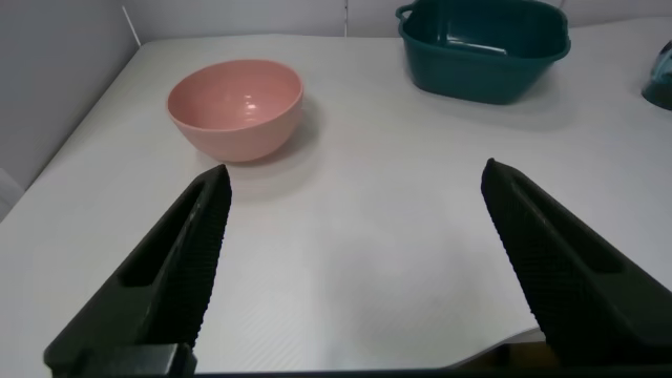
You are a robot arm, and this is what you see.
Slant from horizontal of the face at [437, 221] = 0°
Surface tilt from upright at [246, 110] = 46°
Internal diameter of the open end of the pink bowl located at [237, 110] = 0.144 metres
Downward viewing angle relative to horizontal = 47°
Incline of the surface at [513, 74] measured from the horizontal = 69°
